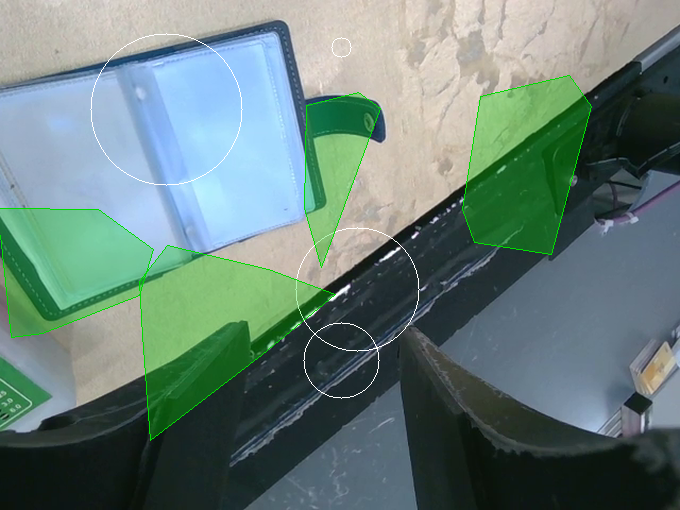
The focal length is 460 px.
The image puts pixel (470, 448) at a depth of 69 millimetres.
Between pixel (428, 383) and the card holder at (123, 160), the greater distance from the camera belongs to the card holder at (123, 160).
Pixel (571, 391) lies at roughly 554 millimetres from the camera.
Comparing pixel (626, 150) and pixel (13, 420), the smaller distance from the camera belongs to pixel (13, 420).
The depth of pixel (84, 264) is 221 millimetres.
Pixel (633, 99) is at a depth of 377 millimetres.
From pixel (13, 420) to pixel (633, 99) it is 471 millimetres.
